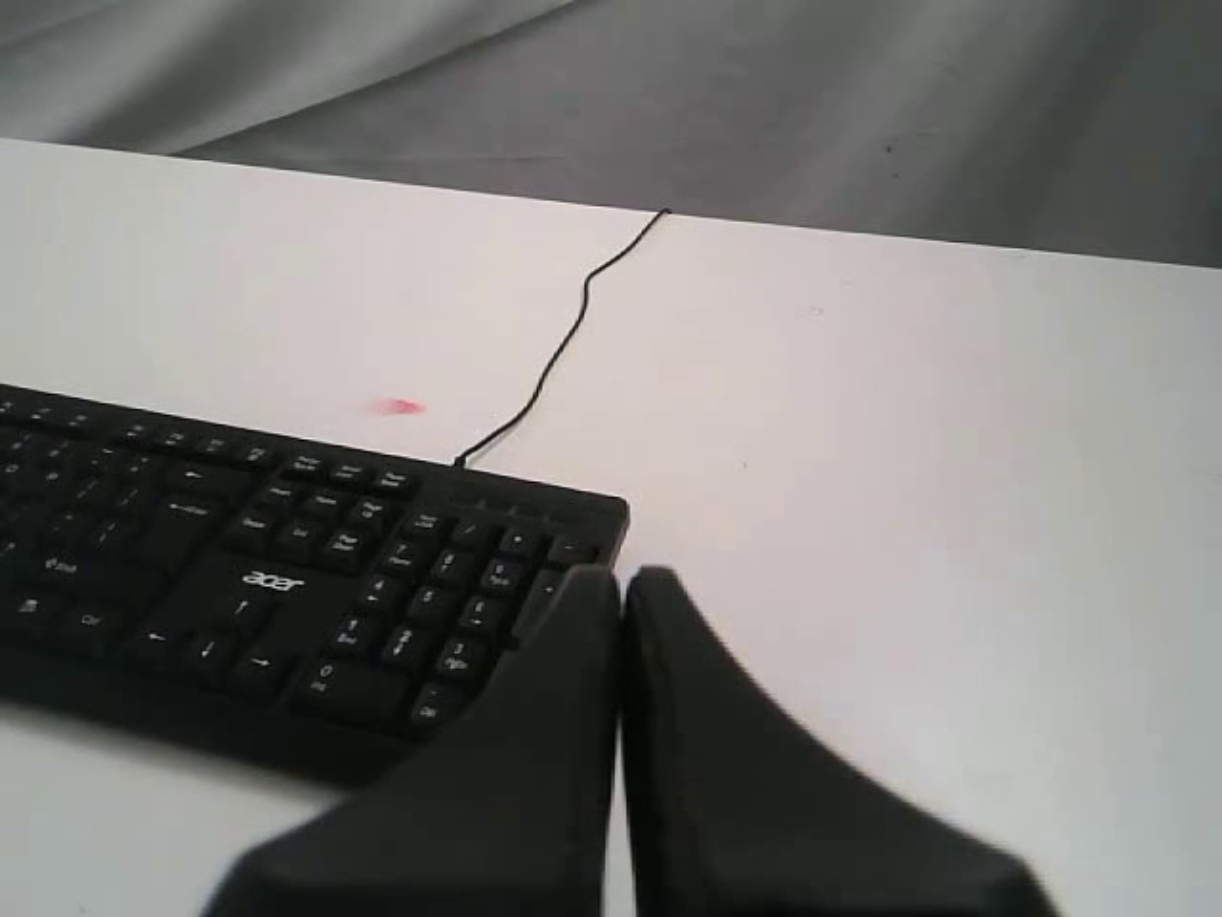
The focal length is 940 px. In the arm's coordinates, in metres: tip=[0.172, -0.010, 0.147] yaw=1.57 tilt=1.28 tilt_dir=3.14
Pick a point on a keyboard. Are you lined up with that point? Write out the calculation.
Keyboard: at (289, 562)
Spot straight below the gripper: below the picture
Gap right in the picture ≈ -0.113 m
Gap up in the picture ≈ 0.168 m
Picture right, in the arm's axes = (cos(yaw), sin(yaw)) = (cos(1.57), sin(1.57)) = (0.001, 1.000)
Picture up, in the arm's axes = (-sin(yaw), cos(yaw)) = (-1.000, 0.001)
Move = gap right × picture right + gap up × picture up = -0.113 × (0.001, 1.000) + 0.168 × (-1.000, 0.001) = (-0.168, -0.113) m
Goal = tip + move = (0.172, -0.010) + (-0.168, -0.113) = (0.004, -0.123) m
Length of the move = √((-0.168)² + (-0.113)²) = 0.202 m
Lined up (within 0.02 m)? 0.202 ≥ 0.02, so no
